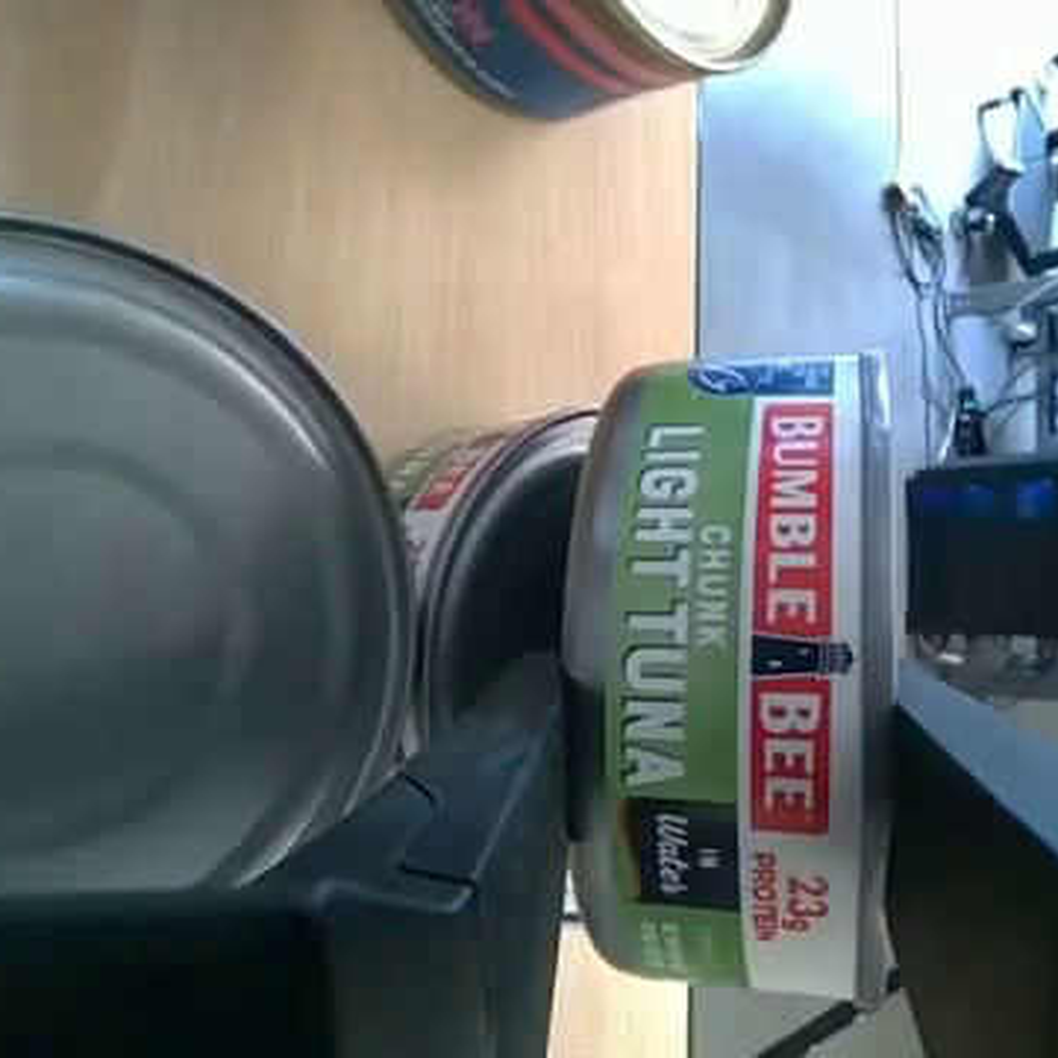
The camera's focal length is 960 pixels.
How wide is the tuna tin located at <736, 662> where the fingers would close on it?
=> Approx. 3 cm
What's the overall length of the tuna tin located at <736, 662>?
=> Approx. 6 cm
Where along the depth axis is the tuna tin located at <736, 662>, counting from the camera?
=> Approx. 8 cm
